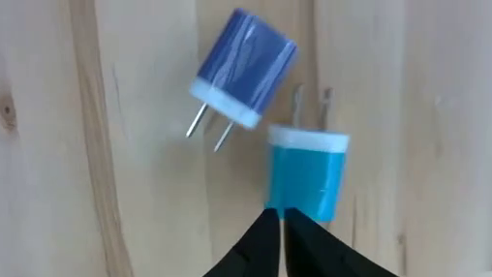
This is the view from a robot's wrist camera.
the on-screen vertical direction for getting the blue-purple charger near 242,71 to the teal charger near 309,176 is down
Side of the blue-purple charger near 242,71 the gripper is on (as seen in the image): right
